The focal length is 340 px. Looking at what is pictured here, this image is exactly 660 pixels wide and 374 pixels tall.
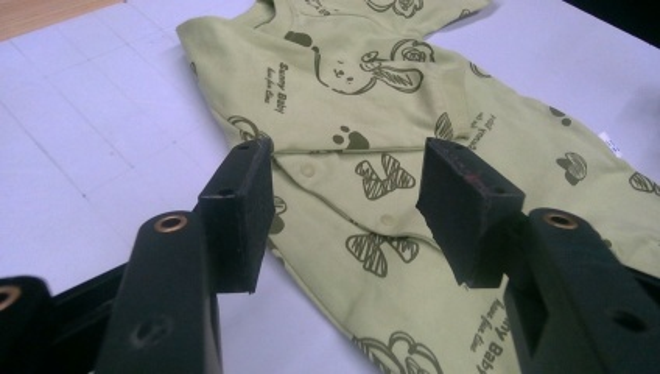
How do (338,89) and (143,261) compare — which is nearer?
(143,261)

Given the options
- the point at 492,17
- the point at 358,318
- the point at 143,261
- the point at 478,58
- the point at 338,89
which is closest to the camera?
the point at 143,261

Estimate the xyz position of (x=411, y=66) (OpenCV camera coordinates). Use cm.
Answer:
(6.6, -9.9, 27.5)

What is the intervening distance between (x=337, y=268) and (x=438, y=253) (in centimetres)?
6.1

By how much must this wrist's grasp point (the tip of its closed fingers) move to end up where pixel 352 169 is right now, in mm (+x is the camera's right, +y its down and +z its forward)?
(10, -8, 122)

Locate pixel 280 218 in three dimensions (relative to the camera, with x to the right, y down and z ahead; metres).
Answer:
(-0.029, 0.018, 0.195)

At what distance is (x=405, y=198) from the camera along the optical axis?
0.22 meters

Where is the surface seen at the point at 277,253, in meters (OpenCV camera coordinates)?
(-0.029, 0.036, 0.188)

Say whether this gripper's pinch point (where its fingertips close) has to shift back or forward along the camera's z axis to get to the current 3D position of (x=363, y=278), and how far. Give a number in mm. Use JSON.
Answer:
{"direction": "forward", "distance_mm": 82}

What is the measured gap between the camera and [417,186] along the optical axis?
23.1 cm

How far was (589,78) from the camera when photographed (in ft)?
1.10

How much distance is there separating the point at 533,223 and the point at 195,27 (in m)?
0.24

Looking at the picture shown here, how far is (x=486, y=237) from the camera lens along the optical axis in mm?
81

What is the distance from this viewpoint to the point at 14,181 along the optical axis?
0.19 metres

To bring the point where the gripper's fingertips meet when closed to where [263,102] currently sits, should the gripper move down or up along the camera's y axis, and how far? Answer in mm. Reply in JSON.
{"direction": "up", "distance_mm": 53}

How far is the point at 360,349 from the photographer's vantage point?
0.18 metres

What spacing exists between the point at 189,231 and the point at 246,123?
14.6 centimetres

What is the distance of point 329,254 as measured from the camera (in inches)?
7.66

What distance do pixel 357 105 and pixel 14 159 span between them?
0.716 ft

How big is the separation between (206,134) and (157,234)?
0.17m

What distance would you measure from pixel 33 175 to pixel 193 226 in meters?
0.19

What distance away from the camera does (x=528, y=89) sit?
31.2 cm

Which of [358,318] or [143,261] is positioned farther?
[358,318]

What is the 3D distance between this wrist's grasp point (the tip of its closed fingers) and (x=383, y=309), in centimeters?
10.3

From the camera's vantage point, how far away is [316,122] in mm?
231

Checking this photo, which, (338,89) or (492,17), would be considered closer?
(338,89)

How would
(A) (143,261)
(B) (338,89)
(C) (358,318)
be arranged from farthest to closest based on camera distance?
(B) (338,89) > (C) (358,318) > (A) (143,261)
